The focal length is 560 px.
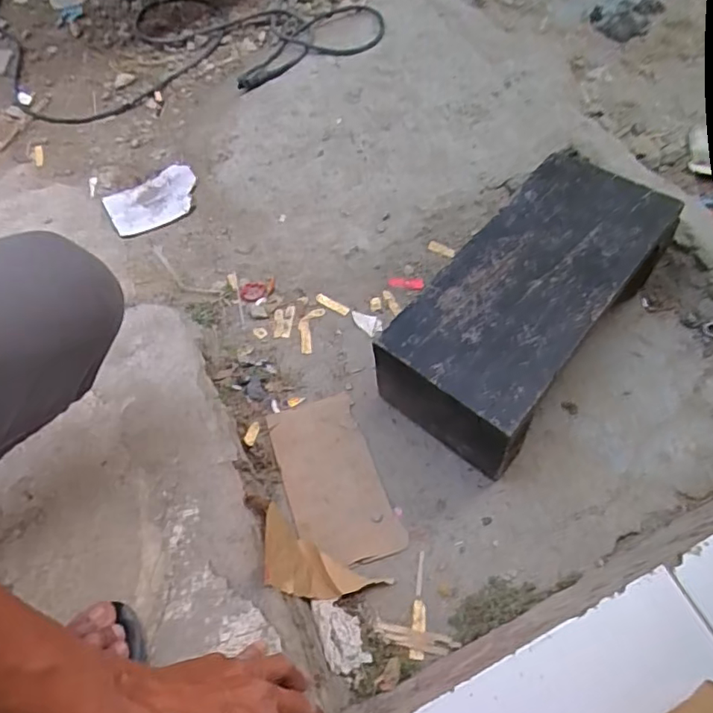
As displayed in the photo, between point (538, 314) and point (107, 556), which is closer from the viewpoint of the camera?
point (107, 556)

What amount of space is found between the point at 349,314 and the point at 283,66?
586mm

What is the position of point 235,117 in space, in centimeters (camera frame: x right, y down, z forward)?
(-23.0, -45.4, 106.8)

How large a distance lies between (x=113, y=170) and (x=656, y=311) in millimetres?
975

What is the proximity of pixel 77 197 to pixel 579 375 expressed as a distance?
909 mm

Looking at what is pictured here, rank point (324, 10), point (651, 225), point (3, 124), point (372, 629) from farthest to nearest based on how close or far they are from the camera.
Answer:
point (324, 10) → point (3, 124) → point (651, 225) → point (372, 629)

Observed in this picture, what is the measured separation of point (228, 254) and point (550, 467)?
0.609m

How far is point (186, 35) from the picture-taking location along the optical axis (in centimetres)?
122.3

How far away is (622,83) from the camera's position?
3.351ft

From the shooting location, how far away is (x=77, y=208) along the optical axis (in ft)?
3.284

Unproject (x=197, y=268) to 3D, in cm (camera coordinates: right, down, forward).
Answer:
(-26.8, -14.9, 94.4)

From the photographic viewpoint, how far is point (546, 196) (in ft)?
2.486

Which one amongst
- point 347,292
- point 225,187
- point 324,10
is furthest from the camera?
point 324,10

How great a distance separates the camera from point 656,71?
1025 millimetres

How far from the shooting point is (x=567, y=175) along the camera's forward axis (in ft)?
2.527

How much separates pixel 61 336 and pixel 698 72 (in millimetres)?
1118

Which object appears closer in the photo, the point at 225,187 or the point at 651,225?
the point at 651,225

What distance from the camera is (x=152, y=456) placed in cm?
64.7

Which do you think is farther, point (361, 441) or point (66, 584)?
point (361, 441)

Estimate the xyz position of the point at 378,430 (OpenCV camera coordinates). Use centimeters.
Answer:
(3.0, 10.1, 76.5)

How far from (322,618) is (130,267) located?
619 millimetres

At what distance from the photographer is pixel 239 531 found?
1.890 feet

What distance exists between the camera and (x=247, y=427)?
2.509 ft
